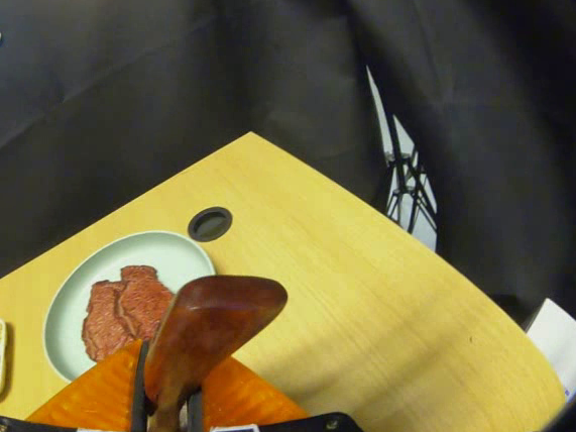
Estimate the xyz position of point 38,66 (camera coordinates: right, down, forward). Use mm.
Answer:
(-357, -273, 339)

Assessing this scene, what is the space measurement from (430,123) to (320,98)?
21.0 cm

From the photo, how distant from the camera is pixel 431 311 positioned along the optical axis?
0.23 meters

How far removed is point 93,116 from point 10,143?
15.1 centimetres

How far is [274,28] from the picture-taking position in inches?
19.20

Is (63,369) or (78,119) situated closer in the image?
(63,369)

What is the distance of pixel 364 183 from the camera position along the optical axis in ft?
2.33

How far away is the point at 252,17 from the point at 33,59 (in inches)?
14.93

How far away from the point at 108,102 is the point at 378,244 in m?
0.46

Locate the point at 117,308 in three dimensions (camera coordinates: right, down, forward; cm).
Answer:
(-15.1, 10.1, 26.0)

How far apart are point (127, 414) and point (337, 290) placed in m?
0.20

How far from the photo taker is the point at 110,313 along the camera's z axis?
25.8cm

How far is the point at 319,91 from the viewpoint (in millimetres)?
561

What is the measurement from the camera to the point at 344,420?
78mm

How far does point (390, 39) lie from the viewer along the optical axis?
434 mm

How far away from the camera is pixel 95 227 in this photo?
1.300ft

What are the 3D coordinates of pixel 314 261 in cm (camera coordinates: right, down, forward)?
(2.5, 4.5, 28.6)

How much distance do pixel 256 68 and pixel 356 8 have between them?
0.737ft

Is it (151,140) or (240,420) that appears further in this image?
(151,140)

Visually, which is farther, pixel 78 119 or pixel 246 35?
pixel 246 35

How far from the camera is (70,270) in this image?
13.35 inches

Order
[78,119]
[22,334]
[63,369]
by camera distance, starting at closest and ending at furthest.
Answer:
[63,369] → [22,334] → [78,119]

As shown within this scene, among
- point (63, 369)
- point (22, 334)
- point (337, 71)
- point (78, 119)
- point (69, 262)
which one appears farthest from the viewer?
point (337, 71)
